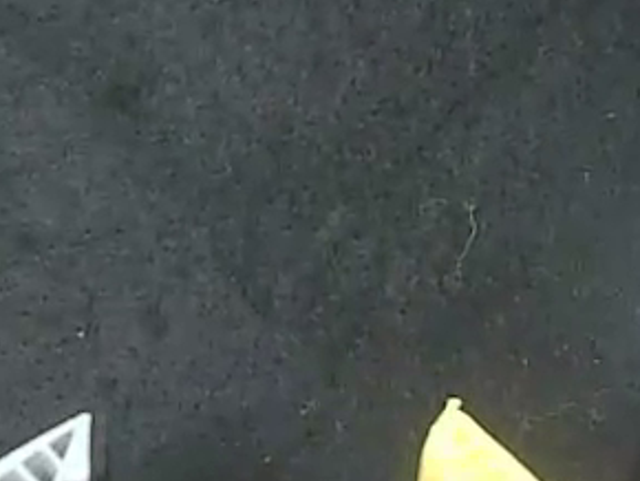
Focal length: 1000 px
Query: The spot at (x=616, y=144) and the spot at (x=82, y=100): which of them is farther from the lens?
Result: spot at (x=616, y=144)
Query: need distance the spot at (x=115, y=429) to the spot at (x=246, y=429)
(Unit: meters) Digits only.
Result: 0.025
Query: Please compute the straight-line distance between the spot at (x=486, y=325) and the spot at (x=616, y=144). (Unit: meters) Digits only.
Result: 0.054
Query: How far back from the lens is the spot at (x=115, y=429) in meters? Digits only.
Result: 0.176
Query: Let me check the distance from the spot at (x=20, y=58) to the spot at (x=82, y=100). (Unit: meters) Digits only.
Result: 0.014
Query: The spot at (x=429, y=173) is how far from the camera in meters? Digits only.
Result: 0.215
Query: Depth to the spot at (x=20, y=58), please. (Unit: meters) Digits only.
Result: 0.186
